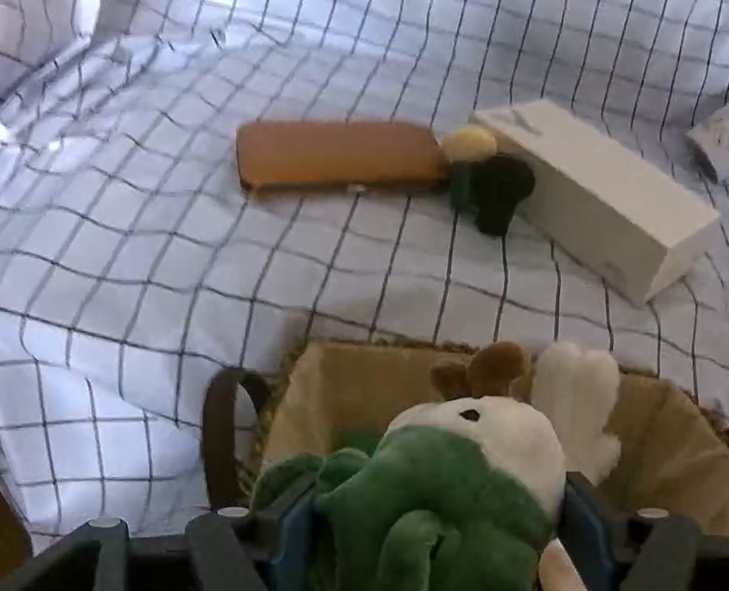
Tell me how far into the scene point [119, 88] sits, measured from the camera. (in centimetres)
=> roughly 45.3 cm
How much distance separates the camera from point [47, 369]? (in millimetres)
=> roughly 314 mm
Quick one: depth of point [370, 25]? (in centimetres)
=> roughly 57.0 cm
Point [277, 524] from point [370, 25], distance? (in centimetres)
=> roughly 56.8 cm
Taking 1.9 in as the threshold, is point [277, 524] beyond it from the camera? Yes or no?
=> yes
